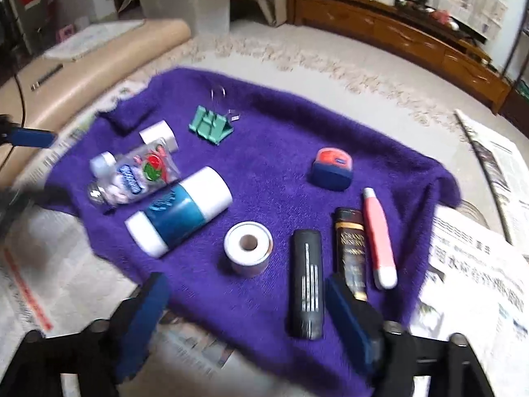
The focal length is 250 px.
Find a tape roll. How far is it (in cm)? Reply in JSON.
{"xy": [248, 248], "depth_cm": 16.7}
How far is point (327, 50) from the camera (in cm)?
130.6
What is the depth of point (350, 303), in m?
0.09
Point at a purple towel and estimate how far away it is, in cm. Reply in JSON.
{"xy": [282, 135], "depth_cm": 25.0}
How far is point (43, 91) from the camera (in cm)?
29.3
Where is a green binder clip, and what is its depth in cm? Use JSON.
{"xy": [211, 124], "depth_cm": 24.4}
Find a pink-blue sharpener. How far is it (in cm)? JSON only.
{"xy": [333, 168], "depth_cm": 20.0}
